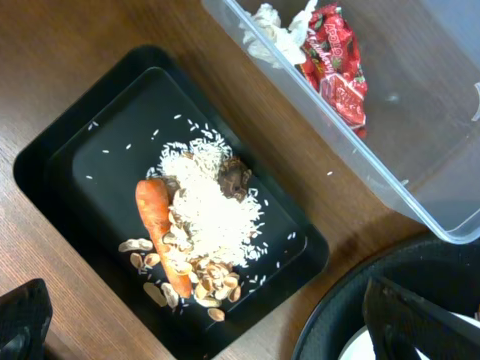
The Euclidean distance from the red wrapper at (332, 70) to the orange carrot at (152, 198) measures 21.4 cm.
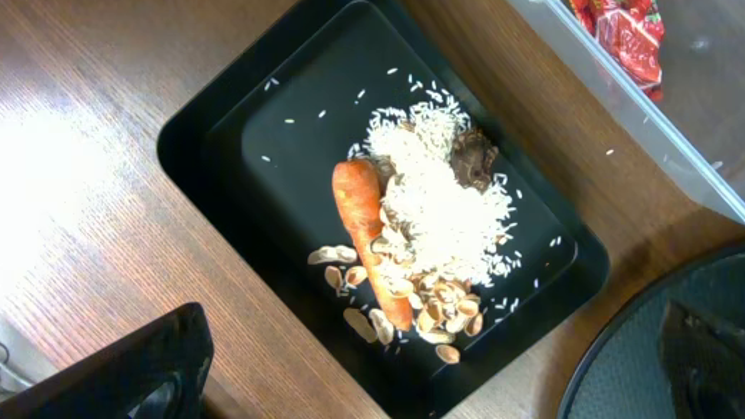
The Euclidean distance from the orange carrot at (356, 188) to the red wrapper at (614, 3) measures 21.5 cm.
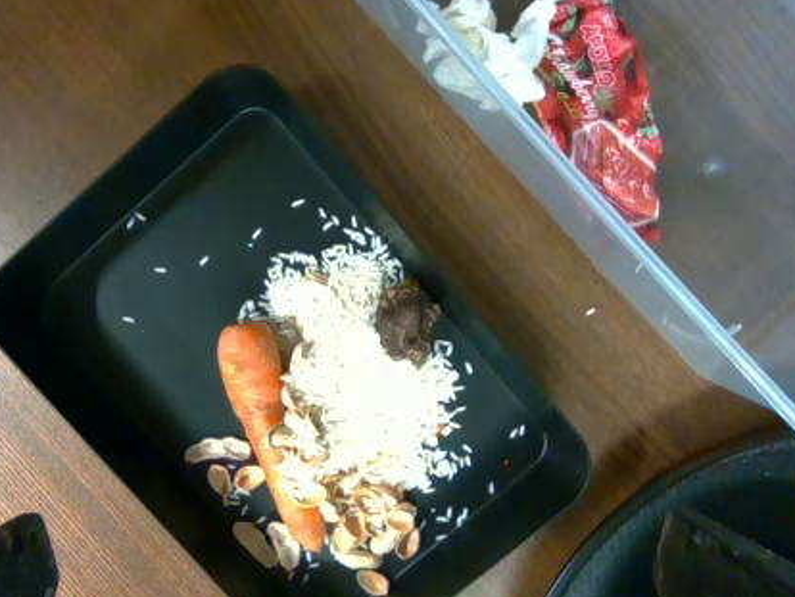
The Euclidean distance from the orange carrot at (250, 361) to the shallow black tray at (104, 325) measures 9.1 cm.
